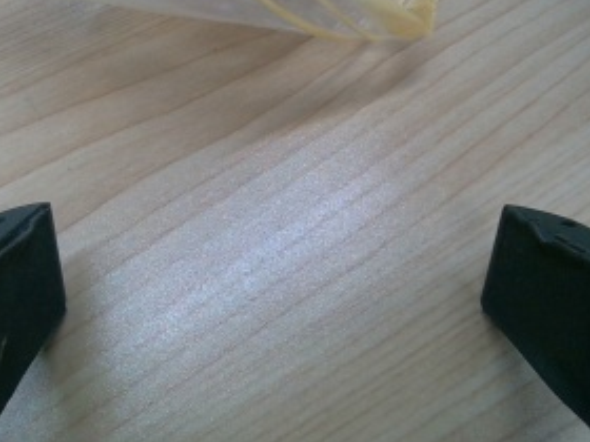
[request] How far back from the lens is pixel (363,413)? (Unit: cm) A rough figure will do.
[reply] 9
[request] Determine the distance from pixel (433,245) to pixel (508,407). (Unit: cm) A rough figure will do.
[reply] 4
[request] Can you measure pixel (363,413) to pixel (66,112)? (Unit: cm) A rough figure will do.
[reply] 10
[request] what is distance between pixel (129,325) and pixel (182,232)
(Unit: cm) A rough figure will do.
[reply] 2
